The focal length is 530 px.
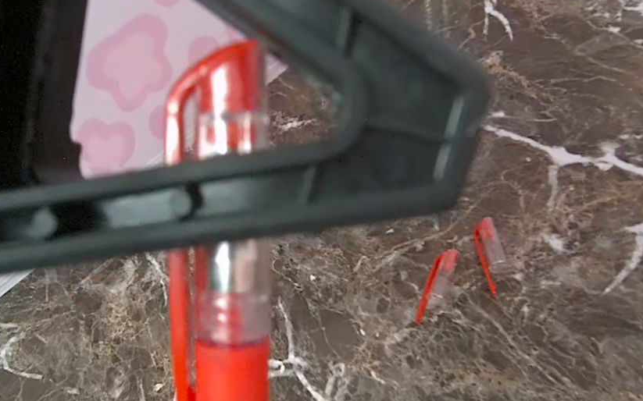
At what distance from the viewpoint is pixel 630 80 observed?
42.2 centimetres

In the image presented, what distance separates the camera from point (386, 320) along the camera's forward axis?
0.333 meters

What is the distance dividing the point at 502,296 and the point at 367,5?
29.6 cm

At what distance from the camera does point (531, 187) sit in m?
0.378

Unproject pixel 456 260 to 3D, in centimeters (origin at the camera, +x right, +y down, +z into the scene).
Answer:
(8.1, 3.7, 35.0)

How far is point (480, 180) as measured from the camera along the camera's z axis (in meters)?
0.390

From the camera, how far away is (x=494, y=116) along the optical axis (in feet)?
1.398

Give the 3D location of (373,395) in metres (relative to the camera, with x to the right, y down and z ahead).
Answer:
(0.028, 0.105, 0.303)

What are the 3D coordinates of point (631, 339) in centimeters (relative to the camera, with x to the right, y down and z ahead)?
(15.6, 6.9, 30.1)

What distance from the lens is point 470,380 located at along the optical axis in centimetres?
30.0

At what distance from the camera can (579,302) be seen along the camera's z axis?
12.57 inches

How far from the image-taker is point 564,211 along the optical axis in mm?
361

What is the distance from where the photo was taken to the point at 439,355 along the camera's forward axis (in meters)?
0.312
